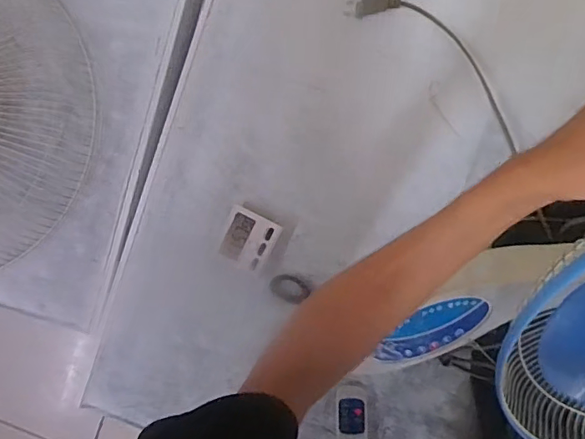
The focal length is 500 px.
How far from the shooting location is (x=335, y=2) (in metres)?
0.606

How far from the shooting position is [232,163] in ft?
2.053

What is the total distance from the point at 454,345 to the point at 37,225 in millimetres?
551

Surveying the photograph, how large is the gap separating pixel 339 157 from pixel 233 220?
15.1 centimetres

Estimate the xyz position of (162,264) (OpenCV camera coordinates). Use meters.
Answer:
(-0.167, 0.057, 0.642)

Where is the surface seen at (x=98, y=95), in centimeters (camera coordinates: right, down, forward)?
(-24.9, -16.0, 64.4)

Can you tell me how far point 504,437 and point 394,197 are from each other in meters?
0.305

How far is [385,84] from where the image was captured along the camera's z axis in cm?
60.1

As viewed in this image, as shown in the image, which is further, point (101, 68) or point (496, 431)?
point (101, 68)

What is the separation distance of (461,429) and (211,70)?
536mm

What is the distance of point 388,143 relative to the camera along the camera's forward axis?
60.6 cm

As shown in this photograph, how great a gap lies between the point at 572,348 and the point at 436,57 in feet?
1.174

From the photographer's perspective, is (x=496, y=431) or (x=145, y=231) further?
(x=145, y=231)

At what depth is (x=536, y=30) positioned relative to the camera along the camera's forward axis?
61.3 centimetres

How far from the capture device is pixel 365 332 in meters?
0.381

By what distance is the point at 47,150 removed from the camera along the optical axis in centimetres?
68.7

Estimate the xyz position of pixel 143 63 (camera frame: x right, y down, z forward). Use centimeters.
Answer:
(-19.3, -20.3, 64.7)

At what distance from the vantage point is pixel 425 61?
0.599 metres

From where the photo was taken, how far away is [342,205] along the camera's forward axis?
61.7 cm

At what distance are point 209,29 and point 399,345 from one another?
0.454 meters

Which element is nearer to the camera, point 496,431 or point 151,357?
point 496,431
